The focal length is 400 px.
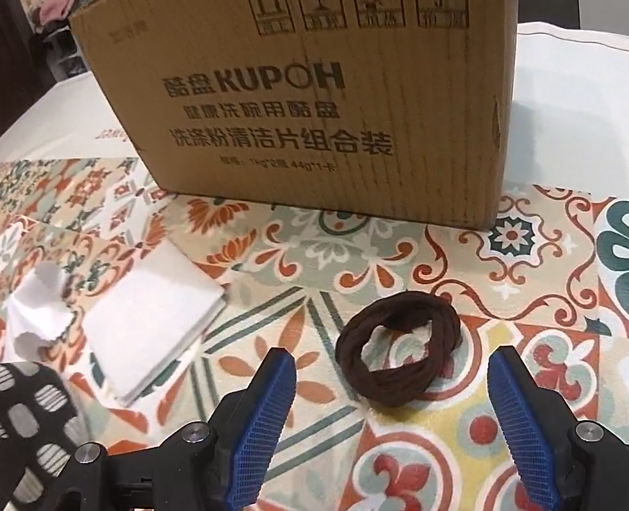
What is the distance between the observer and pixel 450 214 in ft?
0.600

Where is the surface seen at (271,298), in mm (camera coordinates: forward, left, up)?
(196, 22, -21)

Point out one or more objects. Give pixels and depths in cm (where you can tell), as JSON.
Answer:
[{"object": "mitt", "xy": [10, 412]}, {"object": "box", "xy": [320, 79], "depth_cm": 14.7}, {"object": "brown twisted hair tie", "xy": [398, 354]}]

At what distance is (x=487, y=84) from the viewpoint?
0.119 m

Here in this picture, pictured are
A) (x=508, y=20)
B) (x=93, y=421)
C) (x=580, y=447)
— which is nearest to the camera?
(x=580, y=447)

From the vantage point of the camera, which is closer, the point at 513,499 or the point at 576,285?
the point at 513,499

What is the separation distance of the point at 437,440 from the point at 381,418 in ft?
0.078

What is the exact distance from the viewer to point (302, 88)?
0.154 metres

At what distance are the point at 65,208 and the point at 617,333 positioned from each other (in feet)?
1.403

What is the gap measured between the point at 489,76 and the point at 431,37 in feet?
0.080

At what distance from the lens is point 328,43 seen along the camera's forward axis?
0.132 m

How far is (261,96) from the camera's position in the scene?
6.58 inches

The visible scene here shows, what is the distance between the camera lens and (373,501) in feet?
0.407

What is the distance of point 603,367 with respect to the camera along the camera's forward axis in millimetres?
125

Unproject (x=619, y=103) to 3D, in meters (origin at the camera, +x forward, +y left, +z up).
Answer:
(0.225, -0.235, 0.123)

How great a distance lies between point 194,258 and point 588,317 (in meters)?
0.211

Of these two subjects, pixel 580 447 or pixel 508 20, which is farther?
pixel 508 20

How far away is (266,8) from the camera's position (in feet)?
0.419
